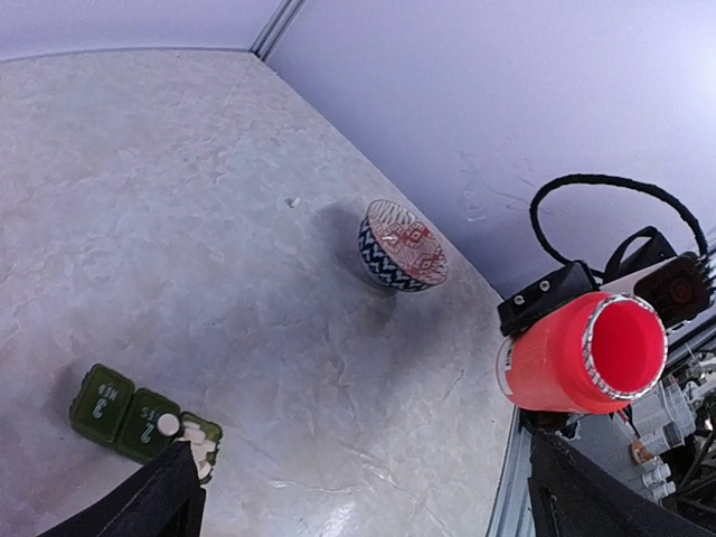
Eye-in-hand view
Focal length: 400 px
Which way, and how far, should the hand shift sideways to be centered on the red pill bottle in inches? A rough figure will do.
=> Right 4 inches.
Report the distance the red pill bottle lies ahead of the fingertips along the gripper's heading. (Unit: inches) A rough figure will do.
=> Around 2 inches.
